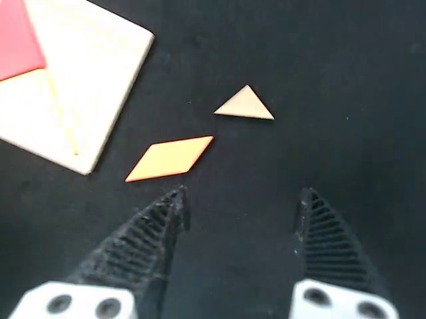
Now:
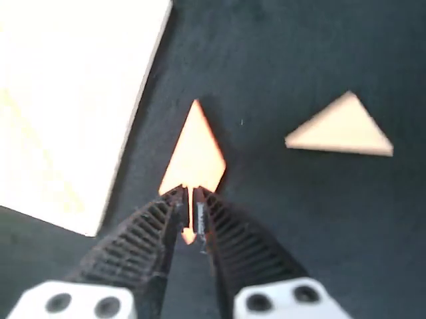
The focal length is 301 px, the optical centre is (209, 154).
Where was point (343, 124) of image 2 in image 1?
[245, 102]
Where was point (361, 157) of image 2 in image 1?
[257, 123]
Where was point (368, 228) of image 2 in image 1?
[269, 170]
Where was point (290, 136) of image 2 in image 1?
[217, 109]
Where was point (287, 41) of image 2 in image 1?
[211, 58]
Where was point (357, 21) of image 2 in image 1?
[244, 50]
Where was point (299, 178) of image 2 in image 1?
[224, 135]
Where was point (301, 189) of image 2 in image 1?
[226, 142]
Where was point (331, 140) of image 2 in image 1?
[239, 111]
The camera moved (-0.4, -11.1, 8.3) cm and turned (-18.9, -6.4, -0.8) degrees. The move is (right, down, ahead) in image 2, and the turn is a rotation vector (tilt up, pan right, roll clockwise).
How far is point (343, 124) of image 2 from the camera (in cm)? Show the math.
In image 1: (245, 102)
Lens distortion: small
With the camera's turn undone = (245, 102) rotated by (18.9, 6.4, 0.8) degrees = (288, -13)
Disparity in y = -13 − 124 = -137 px
Pixels from centre = -13 − 154 = -167 px
Depth = (focal length × move down − pixels from centre × move ahead) ÷ disparity = (301 × (-11.1) − (-167) × 8.3) ÷ (-137) = (-3341.1 − (-1386.1)) ÷ (-137) = -1955 ÷ (-137) = 14.3 cm
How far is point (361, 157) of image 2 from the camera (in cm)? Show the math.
In image 1: (257, 123)
Lens distortion: small
With the camera's turn undone = (257, 123) rotated by (18.9, 6.4, 0.8) degrees = (300, 14)
Disparity in y = 14 − 157 = -143 px
Pixels from centre = 14 − 154 = -140 px
Depth = (focal length × move down − pixels from centre × move ahead) ÷ disparity = (301 × (-11.1) − (-140) × 8.3) ÷ (-143) = (-3341.1 − (-1162)) ÷ (-143) = -2179.1 ÷ (-143) = 15.2 cm
